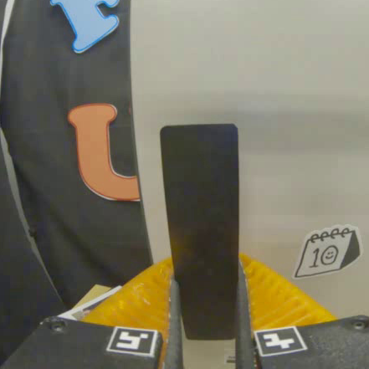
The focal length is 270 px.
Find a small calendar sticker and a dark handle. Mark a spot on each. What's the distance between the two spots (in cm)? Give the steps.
Small calendar sticker: at (326, 252), depth ≈ 16.1 cm
Dark handle: at (199, 223), depth ≈ 12.0 cm
Difference across the image ≈ 9.7 cm
Depth difference = 16.1 - 12.0 = 4.1 cm
Distance = √(difference across the image² + depth difference²) = √(9.7² + 4.1²) = 10.5 cm
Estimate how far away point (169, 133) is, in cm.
11.7
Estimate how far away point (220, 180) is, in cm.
11.8
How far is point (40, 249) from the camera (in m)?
0.74
